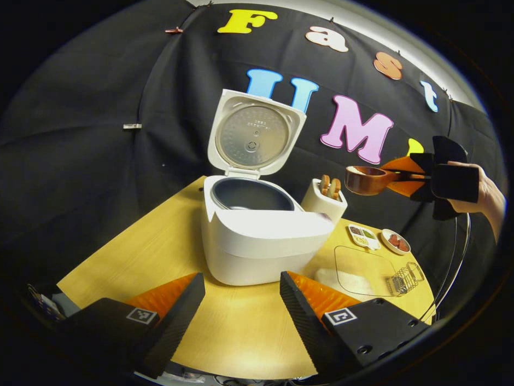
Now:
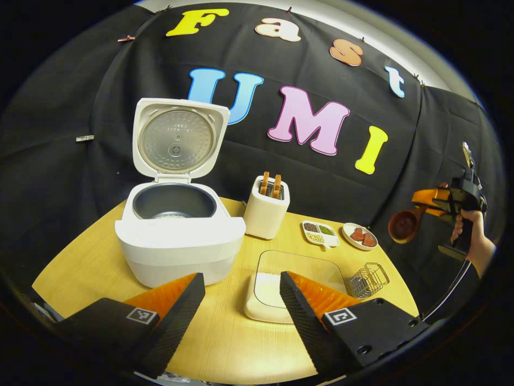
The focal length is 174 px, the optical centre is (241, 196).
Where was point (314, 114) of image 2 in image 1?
[362, 123]
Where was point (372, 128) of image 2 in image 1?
[411, 140]
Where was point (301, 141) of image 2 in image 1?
[349, 149]
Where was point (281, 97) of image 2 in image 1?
[334, 105]
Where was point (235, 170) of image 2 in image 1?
[289, 172]
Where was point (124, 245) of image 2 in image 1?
[224, 233]
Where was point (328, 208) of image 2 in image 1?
[368, 214]
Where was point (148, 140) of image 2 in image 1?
[227, 133]
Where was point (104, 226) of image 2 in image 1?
[161, 218]
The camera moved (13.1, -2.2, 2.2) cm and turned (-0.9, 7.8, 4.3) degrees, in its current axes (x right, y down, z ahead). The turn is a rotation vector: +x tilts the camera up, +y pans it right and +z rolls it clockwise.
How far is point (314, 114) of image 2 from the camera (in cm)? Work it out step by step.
In image 1: (362, 123)
Lens distortion: too large to triangulate
Depth ≈ 65.6 cm
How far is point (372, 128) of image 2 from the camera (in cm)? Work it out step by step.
In image 1: (411, 140)
Lens distortion: too large to triangulate
Depth ≈ 64.3 cm
